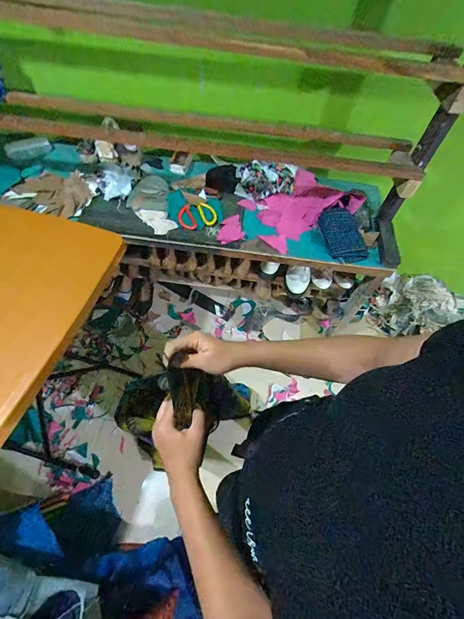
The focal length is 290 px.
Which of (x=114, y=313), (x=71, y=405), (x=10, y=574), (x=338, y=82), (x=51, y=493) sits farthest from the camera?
(x=114, y=313)

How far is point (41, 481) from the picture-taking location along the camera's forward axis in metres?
1.10

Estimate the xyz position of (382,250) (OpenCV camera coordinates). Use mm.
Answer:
(509, -200, 998)

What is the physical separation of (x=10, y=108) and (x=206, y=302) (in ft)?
3.55

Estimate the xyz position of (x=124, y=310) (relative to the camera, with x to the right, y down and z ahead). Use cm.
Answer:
(-54.6, 0.5, 150.5)

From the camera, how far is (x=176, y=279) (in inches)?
55.24

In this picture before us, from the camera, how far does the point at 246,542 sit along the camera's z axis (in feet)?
1.23

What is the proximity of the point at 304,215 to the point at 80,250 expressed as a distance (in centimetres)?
72.3

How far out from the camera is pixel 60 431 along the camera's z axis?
1207 millimetres

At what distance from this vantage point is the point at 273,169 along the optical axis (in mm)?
1067

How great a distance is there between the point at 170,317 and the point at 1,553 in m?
1.01

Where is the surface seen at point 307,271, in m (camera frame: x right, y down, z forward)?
(0.292, -0.146, 1.136)

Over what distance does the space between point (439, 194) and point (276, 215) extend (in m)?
0.85

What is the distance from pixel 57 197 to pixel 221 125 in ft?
2.04

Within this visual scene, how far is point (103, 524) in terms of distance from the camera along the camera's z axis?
1039 mm

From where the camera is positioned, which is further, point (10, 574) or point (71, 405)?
point (71, 405)

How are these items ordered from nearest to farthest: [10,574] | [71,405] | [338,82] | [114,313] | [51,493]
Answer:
1. [10,574]
2. [338,82]
3. [51,493]
4. [71,405]
5. [114,313]

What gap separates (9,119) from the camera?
3.508 ft

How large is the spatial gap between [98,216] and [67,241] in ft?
1.03

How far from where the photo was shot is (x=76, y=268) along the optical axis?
29.67 inches

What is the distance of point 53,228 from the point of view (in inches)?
29.72

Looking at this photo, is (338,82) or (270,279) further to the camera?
(270,279)

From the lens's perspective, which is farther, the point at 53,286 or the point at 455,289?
the point at 455,289
